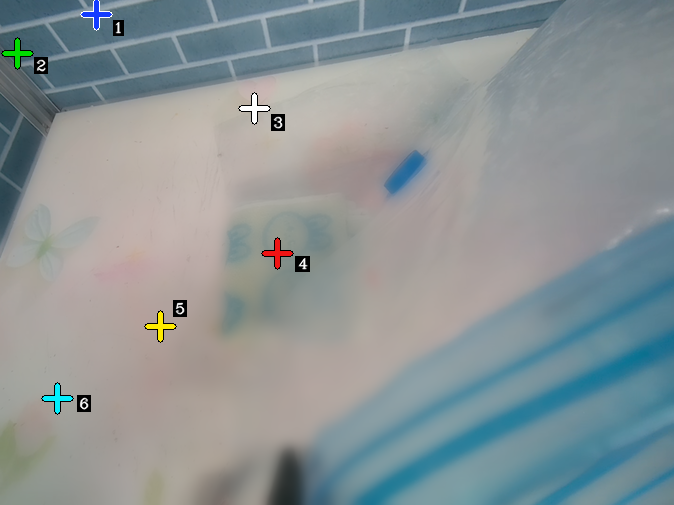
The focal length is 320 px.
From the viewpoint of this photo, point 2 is 394 mm away.
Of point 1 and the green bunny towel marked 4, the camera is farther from point 1.
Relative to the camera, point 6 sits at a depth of 253 mm.
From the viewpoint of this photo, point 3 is 399 mm away.
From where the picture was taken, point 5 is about 281 mm away.
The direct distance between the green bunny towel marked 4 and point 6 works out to 238 mm.
